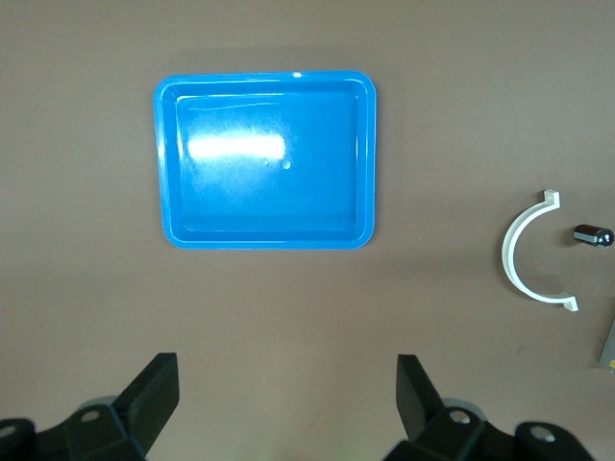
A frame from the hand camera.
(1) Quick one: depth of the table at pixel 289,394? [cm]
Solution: approximately 66.4 cm
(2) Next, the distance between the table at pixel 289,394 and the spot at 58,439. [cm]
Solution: approximately 60.9 cm
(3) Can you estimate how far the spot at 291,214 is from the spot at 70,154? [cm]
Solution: approximately 37.5 cm
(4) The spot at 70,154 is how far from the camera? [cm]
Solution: approximately 60.4 cm
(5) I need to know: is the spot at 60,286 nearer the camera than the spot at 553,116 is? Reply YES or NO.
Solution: NO
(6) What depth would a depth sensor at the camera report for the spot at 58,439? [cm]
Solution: approximately 10.1 cm
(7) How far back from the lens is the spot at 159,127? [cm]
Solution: approximately 56.4 cm
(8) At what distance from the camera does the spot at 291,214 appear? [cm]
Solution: approximately 60.6 cm
